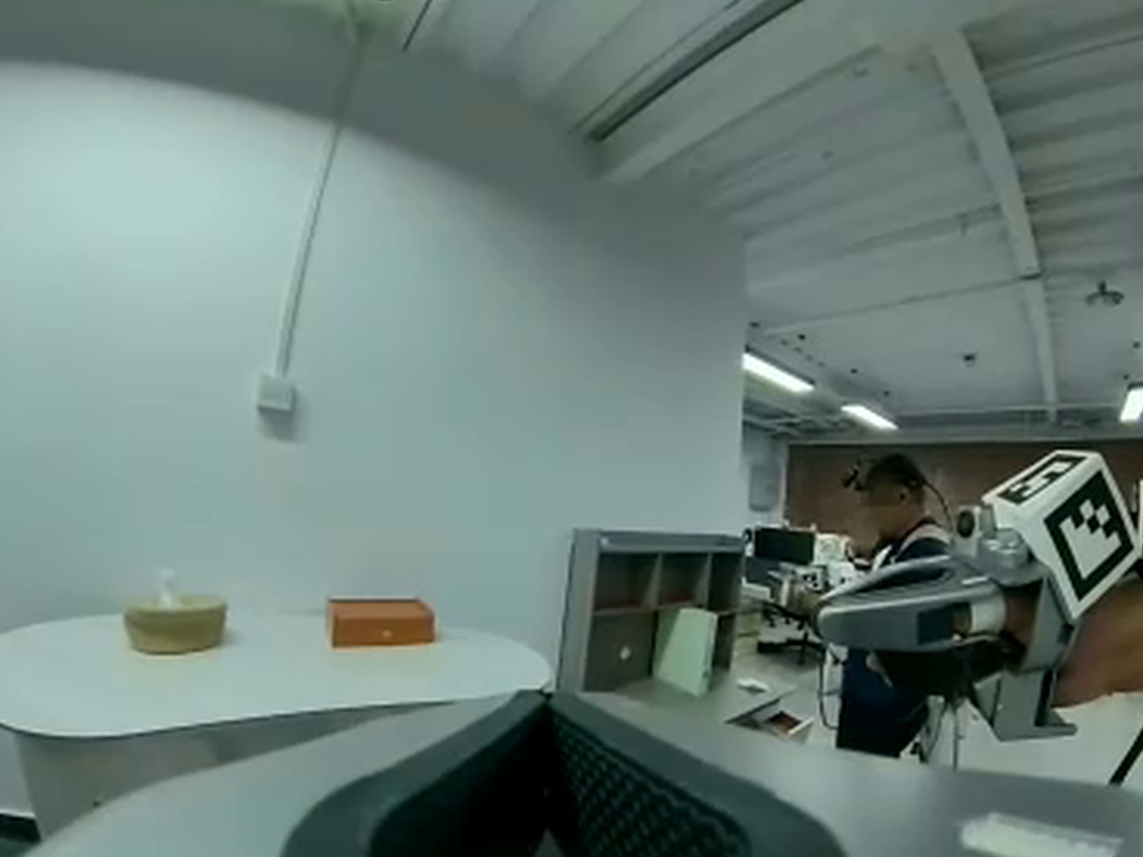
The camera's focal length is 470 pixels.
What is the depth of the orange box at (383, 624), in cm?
110.8
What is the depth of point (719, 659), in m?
1.948
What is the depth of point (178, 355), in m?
0.993
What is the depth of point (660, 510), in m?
1.867
